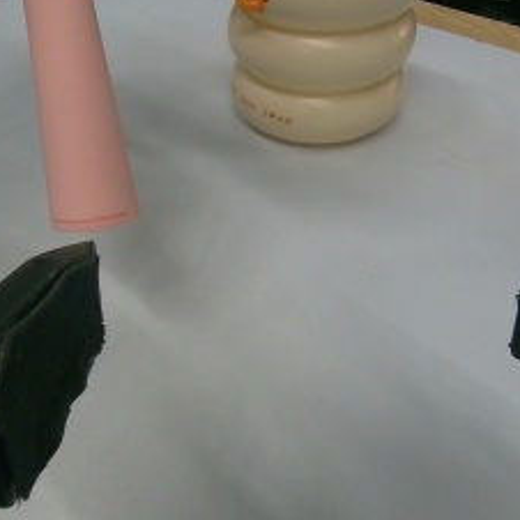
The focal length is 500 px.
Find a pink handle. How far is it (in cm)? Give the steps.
Position in the image: (93, 203)
Opposite edges: (38, 101), (111, 92)
Span in pixels = √((111 - 38)² + (101 - 92)²) = 74 px
Physical span ≈ 2.3 cm
Depth = focal length × physical span / span in pixels = 500 × 2.3 / 74 = 15.5 cm
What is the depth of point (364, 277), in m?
0.22
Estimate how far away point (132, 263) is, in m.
0.23
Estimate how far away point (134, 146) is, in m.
0.29
